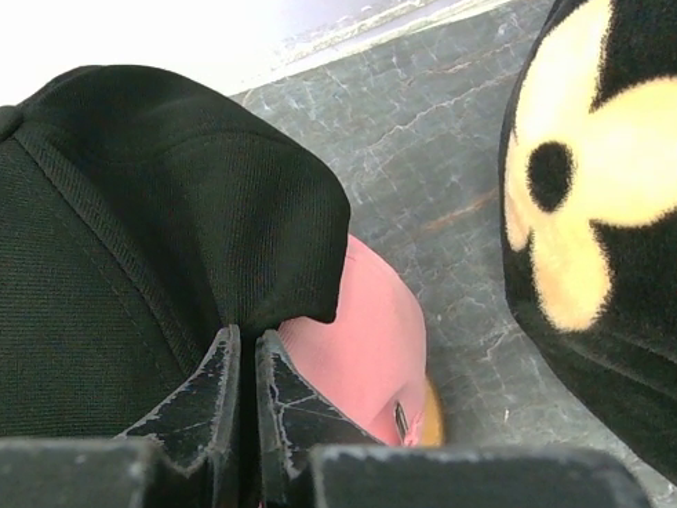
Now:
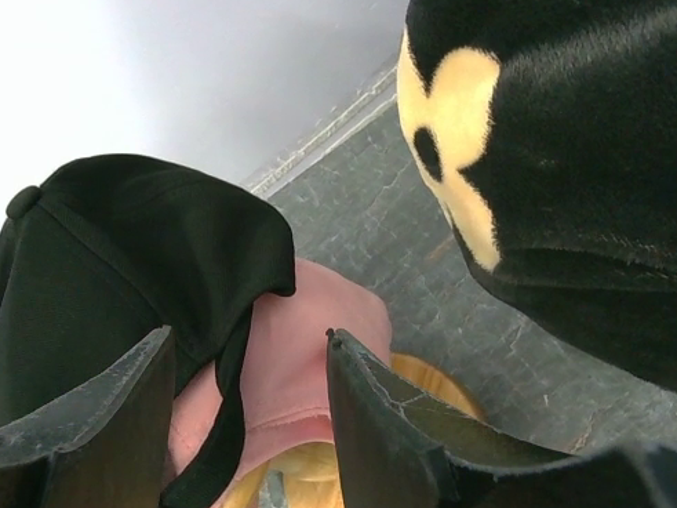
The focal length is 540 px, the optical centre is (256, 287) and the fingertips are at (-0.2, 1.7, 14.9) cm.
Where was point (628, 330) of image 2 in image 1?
[674, 433]
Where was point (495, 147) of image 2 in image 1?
[675, 229]
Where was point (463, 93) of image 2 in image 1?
[657, 136]
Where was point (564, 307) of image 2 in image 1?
[617, 386]
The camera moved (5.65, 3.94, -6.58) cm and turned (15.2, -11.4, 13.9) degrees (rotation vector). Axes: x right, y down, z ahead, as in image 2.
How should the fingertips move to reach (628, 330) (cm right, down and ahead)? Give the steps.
Same point in image 1: (674, 433)
Lens distortion: small
Without the rotation = (674, 433) rotated by (-15.2, 11.4, -13.9) degrees = (995, 493)
Disparity in x = 995 − 628 = 367 px
Pixels from centre = 995 − 256 = 739 px
Depth = (focal length × move right − pixels from centre × move ahead) ÷ disparity = (540 × 5.65 − 739 × (-6.58)) ÷ 367 = (3051 − (-4862.62)) ÷ 367 = 7913.62 ÷ 367 = 21.6 cm
Right of the camera ≈ 15.1 cm
Down from the camera ≈ 1.8 cm
Offset = (right, down, depth) − fingertips = (15.1, 1.8, 21.6) − (-0.2, 1.7, 14.9) = (15.3, 0.1, 6.7) cm
Between the fingers? no
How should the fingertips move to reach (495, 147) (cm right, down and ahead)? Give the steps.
Same point in image 1: (675, 229)
Lens distortion: small
Without the rotation = (675, 229) rotated by (-15.2, 11.4, -13.9) degrees = (853, 243)
Disparity in x = 853 − 495 = 358 px
Pixels from centre = 853 − 256 = 597 px
Depth = (focal length × move right − pixels from centre × move ahead) ÷ disparity = (540 × 5.65 − 597 × (-6.58)) ÷ 358 = (3051 − (-3928.26)) ÷ 358 = 6979.26 ÷ 358 = 19.5 cm
Right of the camera = (x − centre x) × depth ÷ focal length = (495 − 256) × 19.5 ÷ 540 = 8.6 cm
Down from the camera = (y − centre y) × depth ÷ focal length = (147 − 287) × 19.5 ÷ 540 = -5.1 cm
Offset = (right, down, depth) − fingertips = (8.6, -5.1, 19.5) − (-0.2, 1.7, 14.9) = (8.8, -6.8, 4.6) cm
Between the fingers? no
